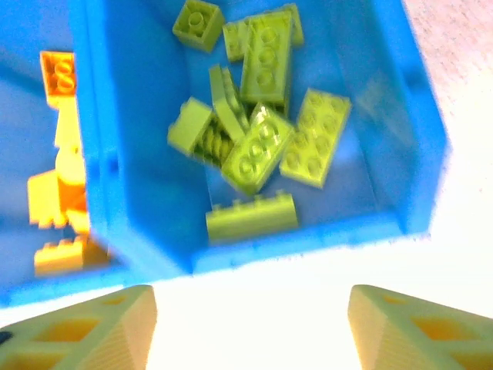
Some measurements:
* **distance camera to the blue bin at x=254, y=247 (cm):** 18
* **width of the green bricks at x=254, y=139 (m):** 0.03
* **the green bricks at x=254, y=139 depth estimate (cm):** 22
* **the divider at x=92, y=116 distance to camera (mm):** 156
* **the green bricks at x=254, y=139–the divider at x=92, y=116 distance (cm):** 11
